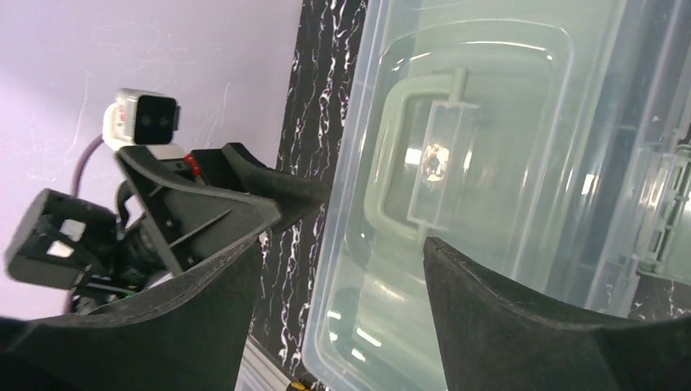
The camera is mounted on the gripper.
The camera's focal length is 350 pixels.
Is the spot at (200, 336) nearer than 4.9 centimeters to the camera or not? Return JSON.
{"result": false}
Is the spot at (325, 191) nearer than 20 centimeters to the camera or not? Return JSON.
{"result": false}
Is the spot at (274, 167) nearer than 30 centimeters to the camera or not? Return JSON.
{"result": false}
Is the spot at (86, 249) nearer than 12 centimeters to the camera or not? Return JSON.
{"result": false}
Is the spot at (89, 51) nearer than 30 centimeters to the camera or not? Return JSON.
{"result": false}
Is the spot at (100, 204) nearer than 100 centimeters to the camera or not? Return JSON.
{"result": true}
